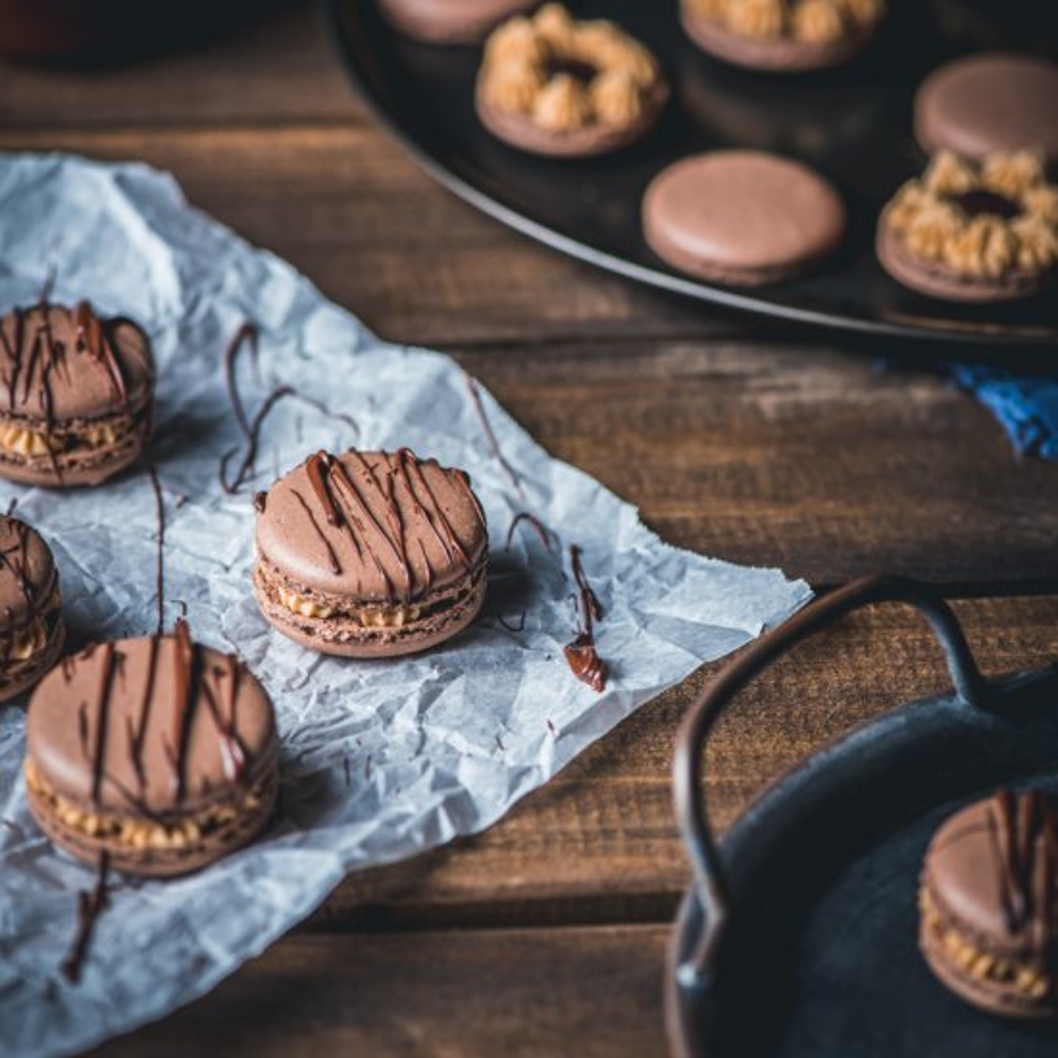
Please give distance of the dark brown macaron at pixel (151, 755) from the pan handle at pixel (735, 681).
Roughly 10.7 cm.

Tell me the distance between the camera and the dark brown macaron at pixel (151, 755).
Roughly 43.2 cm.

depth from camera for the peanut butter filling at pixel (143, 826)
Roughly 43.1 cm.

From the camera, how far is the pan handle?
Roughly 41.3 cm.

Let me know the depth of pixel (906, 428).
Roughly 56.6 cm.

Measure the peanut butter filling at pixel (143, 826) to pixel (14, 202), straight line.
Roughly 21.7 cm.

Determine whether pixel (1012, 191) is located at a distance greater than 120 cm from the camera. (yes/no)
No.

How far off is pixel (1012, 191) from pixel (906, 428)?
Roughly 7.9 cm.

